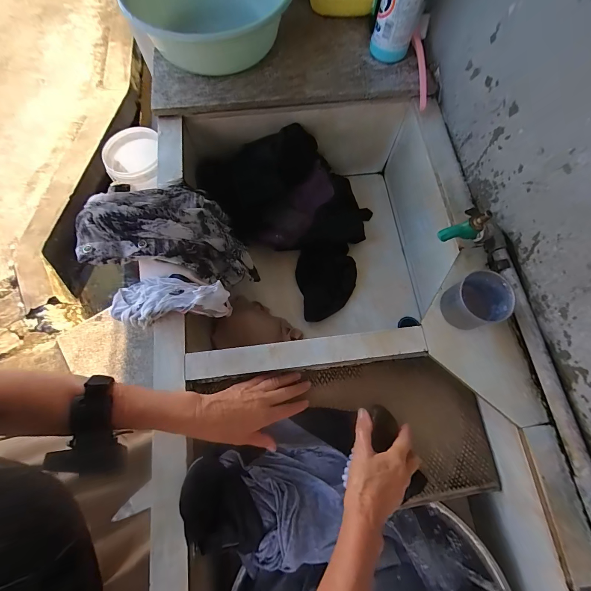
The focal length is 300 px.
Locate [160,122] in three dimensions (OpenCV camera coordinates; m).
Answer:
(-0.250, -0.320, 0.561)

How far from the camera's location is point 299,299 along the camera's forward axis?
66.6 centimetres

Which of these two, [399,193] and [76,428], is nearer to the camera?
[76,428]

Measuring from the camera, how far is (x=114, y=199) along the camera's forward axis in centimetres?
41.8

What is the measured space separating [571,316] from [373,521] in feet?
1.091

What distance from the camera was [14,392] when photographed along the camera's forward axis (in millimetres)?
289

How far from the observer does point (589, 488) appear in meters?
0.345

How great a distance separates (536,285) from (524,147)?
182 millimetres

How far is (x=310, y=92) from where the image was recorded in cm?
56.7

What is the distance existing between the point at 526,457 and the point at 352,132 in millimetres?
647

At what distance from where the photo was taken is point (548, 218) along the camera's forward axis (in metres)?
0.379

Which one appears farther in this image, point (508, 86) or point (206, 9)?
point (206, 9)

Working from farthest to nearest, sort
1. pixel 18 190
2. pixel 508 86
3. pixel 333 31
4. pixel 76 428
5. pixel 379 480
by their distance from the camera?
pixel 18 190 > pixel 333 31 > pixel 508 86 > pixel 379 480 > pixel 76 428

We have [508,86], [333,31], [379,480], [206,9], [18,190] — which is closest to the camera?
[379,480]

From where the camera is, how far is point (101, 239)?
16.97 inches

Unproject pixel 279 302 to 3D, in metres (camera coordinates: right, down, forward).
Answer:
(-0.035, 0.016, 0.667)

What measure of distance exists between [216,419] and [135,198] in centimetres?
31.9

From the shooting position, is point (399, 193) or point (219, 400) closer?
point (219, 400)

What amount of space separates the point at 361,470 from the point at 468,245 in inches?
14.75

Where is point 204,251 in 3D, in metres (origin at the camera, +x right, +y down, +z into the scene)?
(-0.144, -0.070, 0.480)

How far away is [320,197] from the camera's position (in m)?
0.625

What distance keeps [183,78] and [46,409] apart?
584 millimetres

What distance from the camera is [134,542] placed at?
446 millimetres
